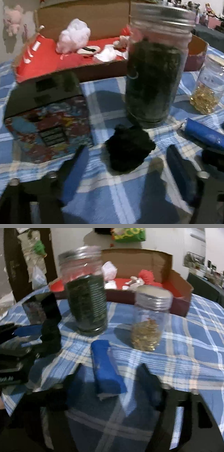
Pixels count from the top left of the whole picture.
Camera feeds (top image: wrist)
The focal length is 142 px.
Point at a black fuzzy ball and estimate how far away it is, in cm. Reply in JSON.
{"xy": [129, 150], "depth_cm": 10.7}
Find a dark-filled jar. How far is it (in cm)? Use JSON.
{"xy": [153, 79], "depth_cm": 11.8}
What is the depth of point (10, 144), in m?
0.123
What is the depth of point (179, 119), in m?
0.168
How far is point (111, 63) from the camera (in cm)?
19.1
